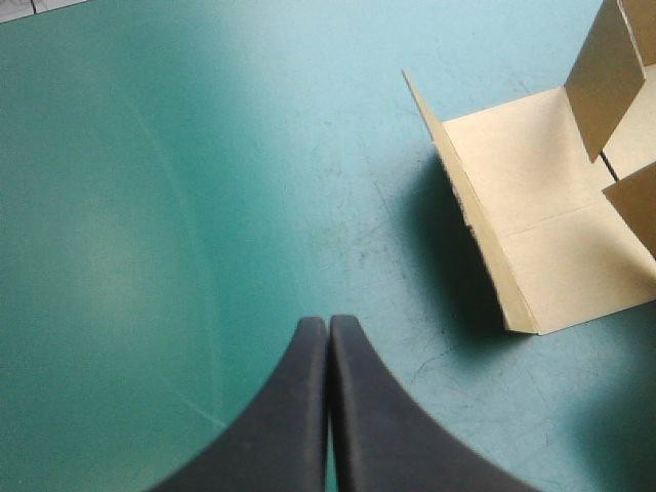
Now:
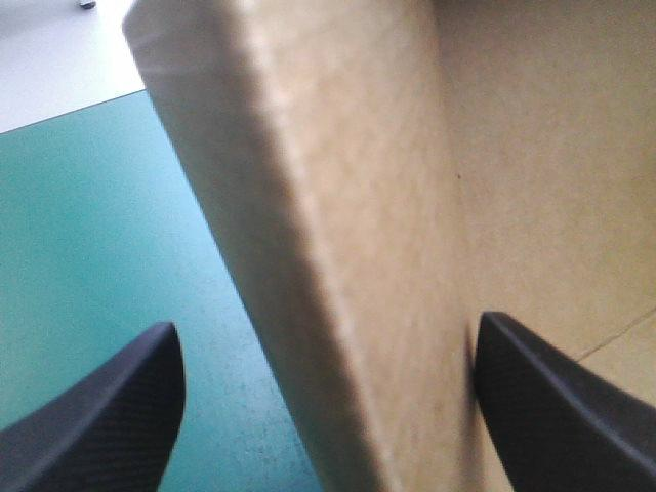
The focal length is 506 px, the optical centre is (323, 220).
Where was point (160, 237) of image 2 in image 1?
[429, 37]
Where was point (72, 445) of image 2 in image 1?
on the gripper
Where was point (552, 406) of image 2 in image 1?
on the gripper
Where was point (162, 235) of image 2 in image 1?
[431, 35]
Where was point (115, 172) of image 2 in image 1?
out of view
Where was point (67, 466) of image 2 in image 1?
on the gripper
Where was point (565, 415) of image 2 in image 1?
on the gripper
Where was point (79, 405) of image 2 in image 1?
on the gripper
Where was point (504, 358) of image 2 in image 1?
on the gripper
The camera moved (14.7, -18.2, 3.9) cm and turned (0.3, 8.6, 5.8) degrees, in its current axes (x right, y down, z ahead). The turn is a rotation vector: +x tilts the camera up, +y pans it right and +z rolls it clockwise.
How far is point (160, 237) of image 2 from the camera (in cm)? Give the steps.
In image 1: (429, 37)
Lens distortion: small
With the camera's turn undone = (429, 37) rotated by (-0.3, -8.6, -5.8) degrees = (333, 37)
Disparity in y = 37 - 237 = -200 px
Pixels from centre = 37 - 220 = -183 px
Depth = (focal length * move down - pixels from centre * move ahead) / disparity = (506 * (-18.2) - (-183) * 3.9) / (-200) = (-9209.2 - (-713.7)) / (-200) = -8495.5 / (-200) = 42.5 cm
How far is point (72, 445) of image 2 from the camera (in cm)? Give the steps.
In image 1: it moves with the camera, so can't triangulate
Depth by eye: about 7.0 cm
